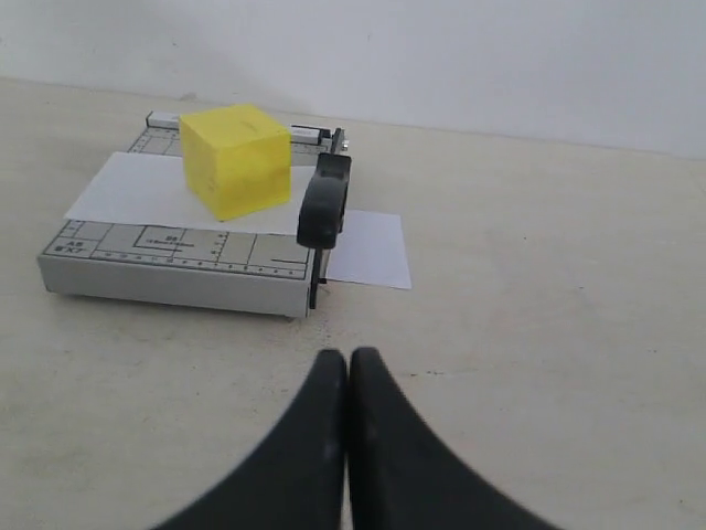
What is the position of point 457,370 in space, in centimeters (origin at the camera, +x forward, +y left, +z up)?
(35.4, -6.9, -8.3)

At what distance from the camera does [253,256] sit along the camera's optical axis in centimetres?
37.1

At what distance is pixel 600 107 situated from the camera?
62.9 cm

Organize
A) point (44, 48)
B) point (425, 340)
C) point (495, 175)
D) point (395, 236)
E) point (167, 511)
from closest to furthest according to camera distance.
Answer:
point (167, 511)
point (425, 340)
point (395, 236)
point (495, 175)
point (44, 48)

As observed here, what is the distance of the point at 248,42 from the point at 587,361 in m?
0.480

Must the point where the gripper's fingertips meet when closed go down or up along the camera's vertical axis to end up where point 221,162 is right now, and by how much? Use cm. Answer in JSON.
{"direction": "up", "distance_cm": 8.7}

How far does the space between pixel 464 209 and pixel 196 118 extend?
258 mm

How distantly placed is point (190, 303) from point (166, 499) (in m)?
0.132

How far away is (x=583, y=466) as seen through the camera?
1.002ft

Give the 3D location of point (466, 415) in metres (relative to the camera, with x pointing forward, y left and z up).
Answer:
(0.326, -0.068, -0.103)

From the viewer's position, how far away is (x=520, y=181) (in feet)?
1.881

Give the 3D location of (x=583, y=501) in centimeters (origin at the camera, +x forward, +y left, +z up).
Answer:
(28.8, -12.2, -13.6)

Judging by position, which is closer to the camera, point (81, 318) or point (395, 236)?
point (81, 318)

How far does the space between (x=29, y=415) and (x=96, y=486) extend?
64mm

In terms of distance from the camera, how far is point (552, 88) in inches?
24.39

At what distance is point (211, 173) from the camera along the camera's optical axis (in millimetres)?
384

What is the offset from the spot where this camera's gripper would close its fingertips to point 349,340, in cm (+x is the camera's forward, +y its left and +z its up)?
(24.7, 0.1, -3.4)

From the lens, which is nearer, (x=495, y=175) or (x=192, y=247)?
(x=192, y=247)

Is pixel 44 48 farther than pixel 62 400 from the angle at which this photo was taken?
Yes

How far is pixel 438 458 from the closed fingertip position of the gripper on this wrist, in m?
0.046

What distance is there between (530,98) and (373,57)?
0.186 metres

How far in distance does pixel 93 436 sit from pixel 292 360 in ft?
0.388

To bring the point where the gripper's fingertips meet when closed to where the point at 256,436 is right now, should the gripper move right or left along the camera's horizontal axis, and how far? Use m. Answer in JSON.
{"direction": "left", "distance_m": 0.052}

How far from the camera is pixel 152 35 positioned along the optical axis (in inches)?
24.53

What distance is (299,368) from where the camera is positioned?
34.4cm

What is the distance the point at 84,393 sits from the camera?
316 mm

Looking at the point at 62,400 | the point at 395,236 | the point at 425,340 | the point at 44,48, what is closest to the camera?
the point at 62,400
